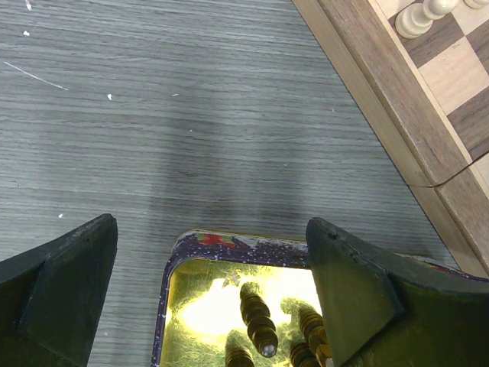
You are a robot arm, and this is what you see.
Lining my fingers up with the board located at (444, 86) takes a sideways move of 5 inches right.
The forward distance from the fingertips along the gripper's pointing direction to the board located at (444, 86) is 3 inches.
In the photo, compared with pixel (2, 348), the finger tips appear higher.
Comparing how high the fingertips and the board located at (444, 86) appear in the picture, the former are lower.
